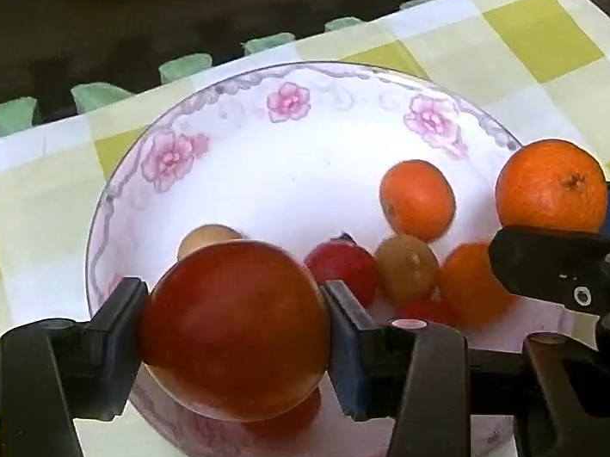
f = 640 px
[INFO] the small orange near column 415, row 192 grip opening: 1.1 in
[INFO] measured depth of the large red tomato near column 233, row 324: 4.8 in
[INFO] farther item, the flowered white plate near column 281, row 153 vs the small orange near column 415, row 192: the flowered white plate
